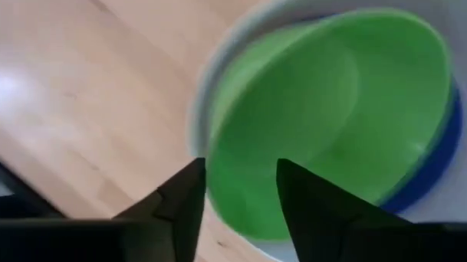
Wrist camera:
Counting only the direction the gripper points, the green bowl at 329,106 is ahead of the jaw tips by 56 mm.
Counting only the direction the gripper points, the dark blue bowl at 436,175 is ahead of the jaw tips by 44 mm.
The lateral move that lines the hand up with the dark blue bowl at 436,175 is 131 mm to the right.
To line the gripper up with the green bowl at 329,106, it should move 58 mm to the right and 14 mm up.
